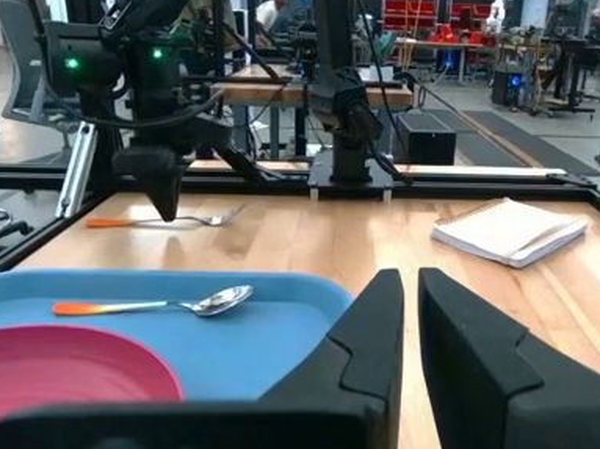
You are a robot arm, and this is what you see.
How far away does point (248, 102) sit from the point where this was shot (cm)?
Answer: Maybe 193.1 centimetres.
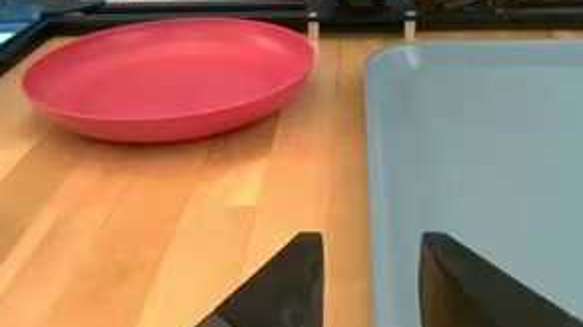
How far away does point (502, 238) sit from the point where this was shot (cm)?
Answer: Maybe 38.0 centimetres.
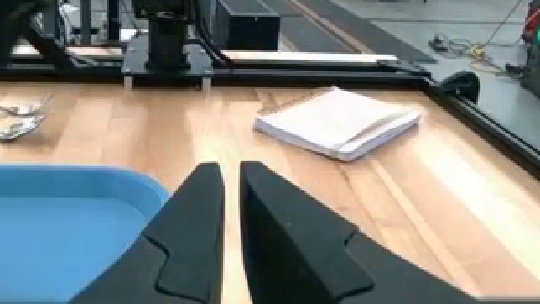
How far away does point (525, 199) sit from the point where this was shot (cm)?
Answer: Maybe 54.5 centimetres.
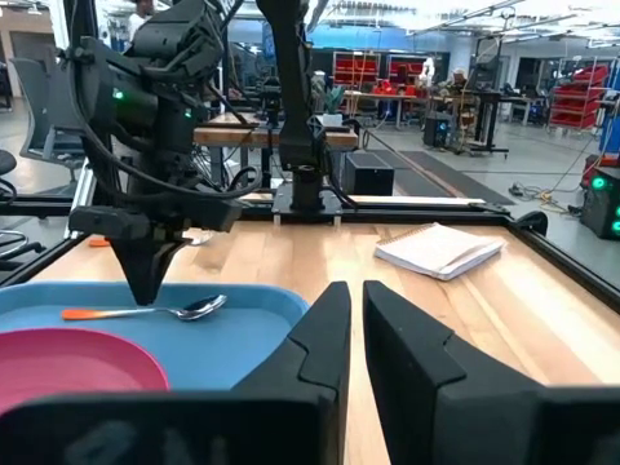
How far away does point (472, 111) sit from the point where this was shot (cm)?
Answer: Maybe 521.9 centimetres.
